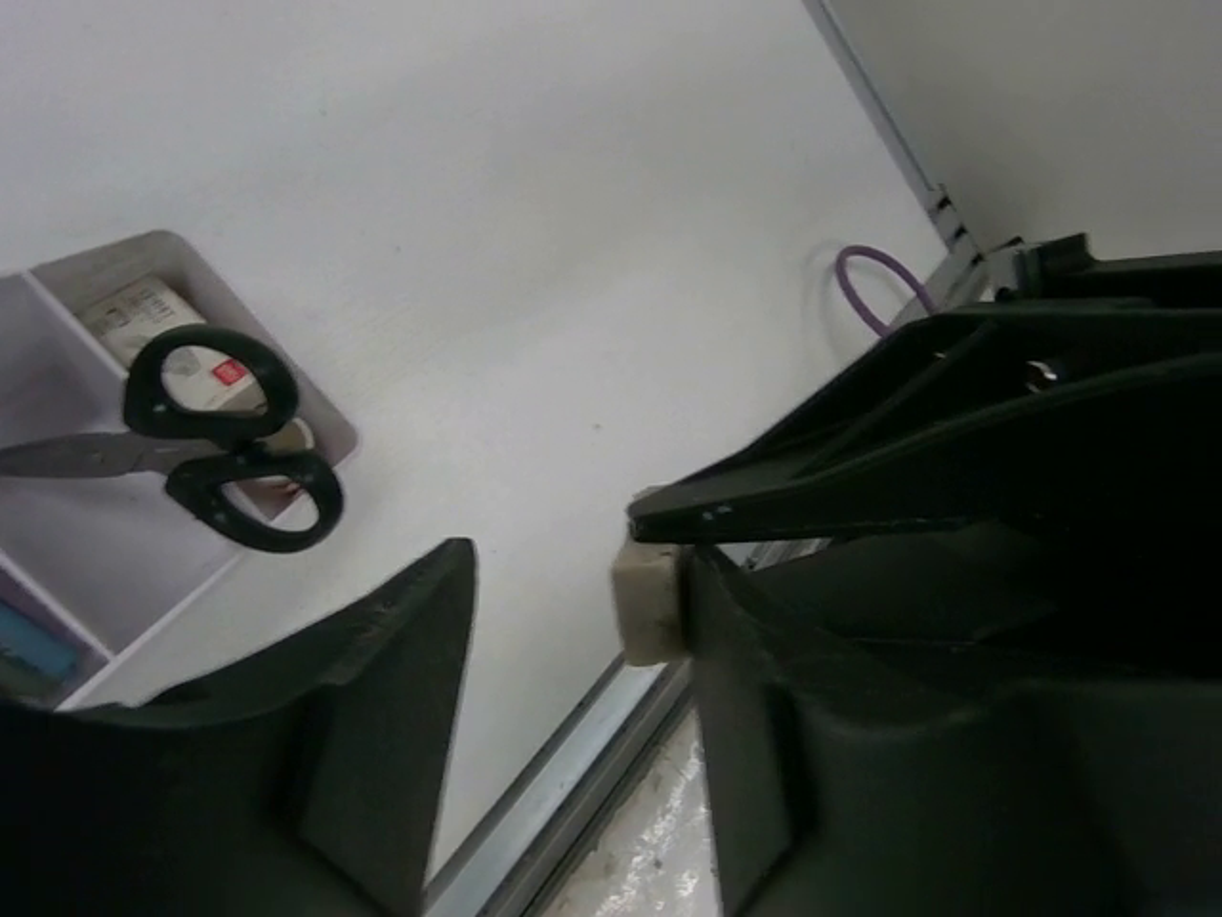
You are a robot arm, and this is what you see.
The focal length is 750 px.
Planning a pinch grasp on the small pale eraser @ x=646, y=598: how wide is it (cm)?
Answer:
1.2 cm
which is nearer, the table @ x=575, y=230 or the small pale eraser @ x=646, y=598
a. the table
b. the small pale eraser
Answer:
b. the small pale eraser
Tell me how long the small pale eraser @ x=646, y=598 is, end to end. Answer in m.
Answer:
0.022 m
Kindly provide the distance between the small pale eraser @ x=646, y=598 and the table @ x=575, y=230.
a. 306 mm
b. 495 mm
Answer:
a. 306 mm
